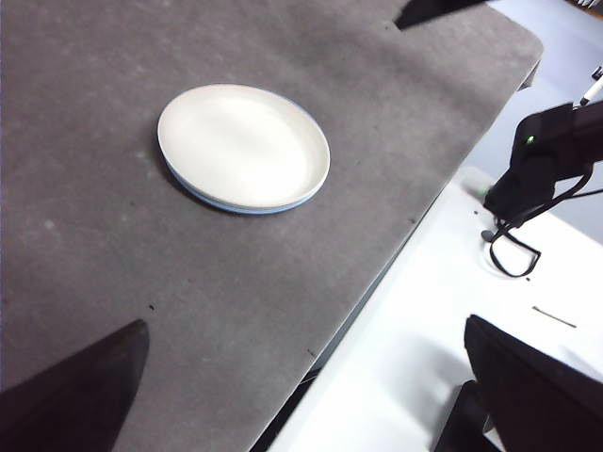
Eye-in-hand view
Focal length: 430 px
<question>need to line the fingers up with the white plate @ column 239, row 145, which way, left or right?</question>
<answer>left</answer>
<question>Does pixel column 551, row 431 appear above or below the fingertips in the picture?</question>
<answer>below</answer>
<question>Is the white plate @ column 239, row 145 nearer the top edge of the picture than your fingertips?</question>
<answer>yes</answer>
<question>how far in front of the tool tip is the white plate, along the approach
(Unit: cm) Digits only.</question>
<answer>42.7</answer>
